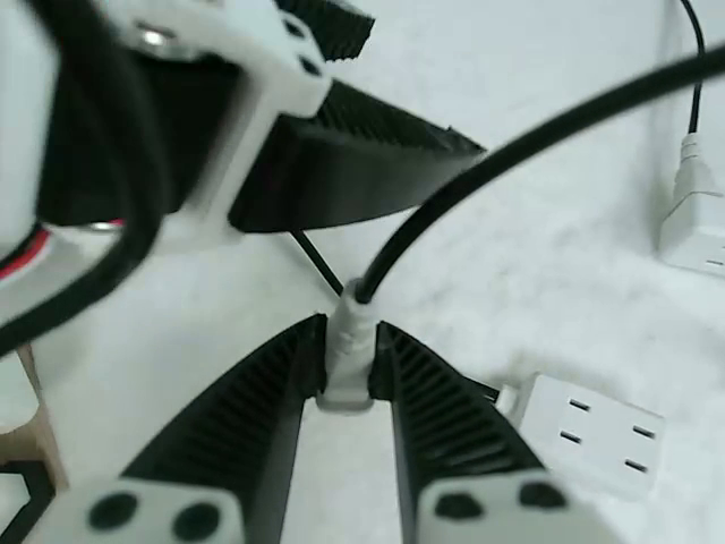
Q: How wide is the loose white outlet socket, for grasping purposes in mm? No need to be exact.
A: 32 mm.
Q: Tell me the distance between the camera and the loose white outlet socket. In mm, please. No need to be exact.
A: 182 mm.
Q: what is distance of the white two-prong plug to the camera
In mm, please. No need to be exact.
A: 125 mm.
